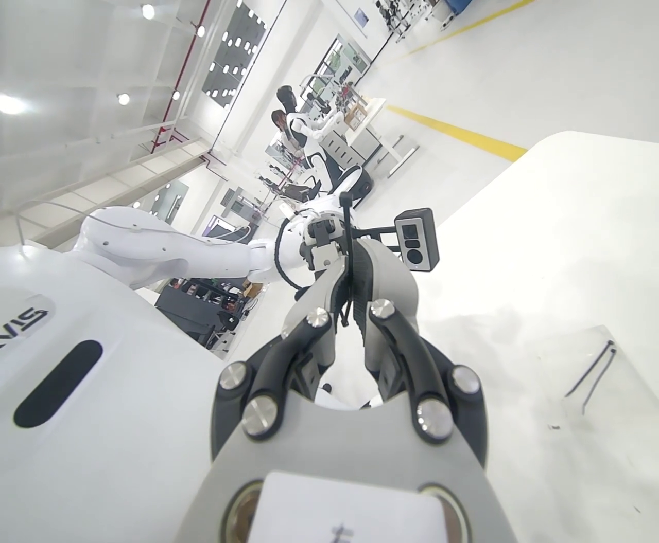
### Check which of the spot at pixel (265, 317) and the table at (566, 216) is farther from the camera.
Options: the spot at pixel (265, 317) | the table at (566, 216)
the spot at pixel (265, 317)

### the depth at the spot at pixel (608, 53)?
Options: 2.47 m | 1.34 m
1.34 m

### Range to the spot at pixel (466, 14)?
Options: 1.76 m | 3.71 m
3.71 m

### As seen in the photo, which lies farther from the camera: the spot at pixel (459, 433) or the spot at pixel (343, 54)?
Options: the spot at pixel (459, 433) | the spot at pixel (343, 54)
the spot at pixel (343, 54)

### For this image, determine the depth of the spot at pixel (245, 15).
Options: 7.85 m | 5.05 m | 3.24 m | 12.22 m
5.05 m

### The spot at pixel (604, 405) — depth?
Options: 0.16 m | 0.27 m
0.27 m

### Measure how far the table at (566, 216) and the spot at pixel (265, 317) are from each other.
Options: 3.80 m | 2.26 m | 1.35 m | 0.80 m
3.80 m

